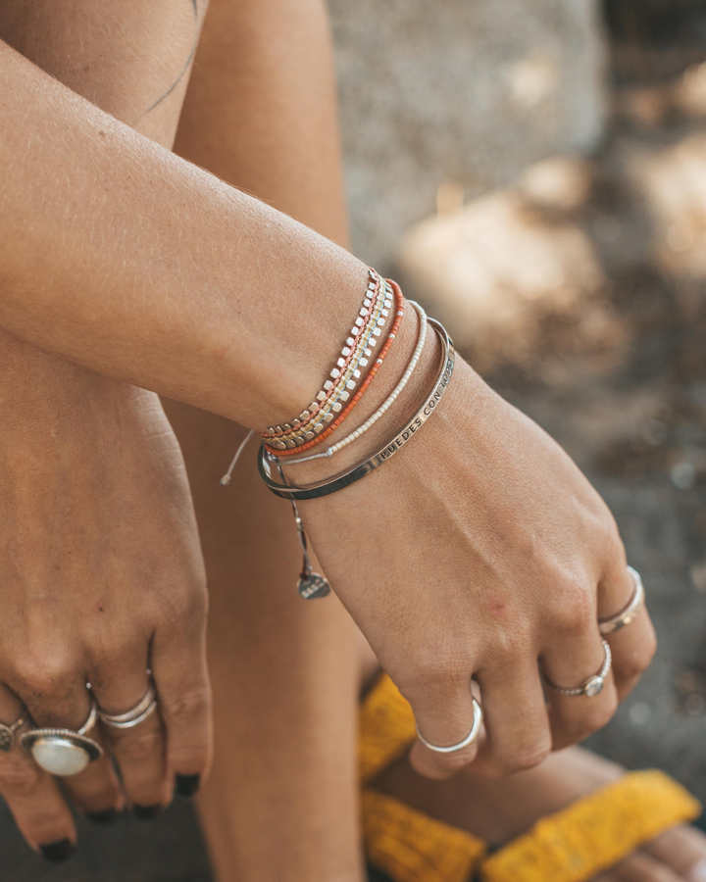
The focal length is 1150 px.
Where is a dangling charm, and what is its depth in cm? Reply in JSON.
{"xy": [307, 574], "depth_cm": 33.3}
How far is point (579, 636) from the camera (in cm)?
31.7
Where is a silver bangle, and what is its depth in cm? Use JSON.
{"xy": [381, 454], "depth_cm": 29.9}
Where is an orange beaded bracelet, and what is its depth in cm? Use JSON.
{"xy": [361, 389], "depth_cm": 29.7}
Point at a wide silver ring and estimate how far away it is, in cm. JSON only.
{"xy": [64, 747], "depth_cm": 32.4}
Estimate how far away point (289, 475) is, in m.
0.311
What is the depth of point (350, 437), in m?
0.299
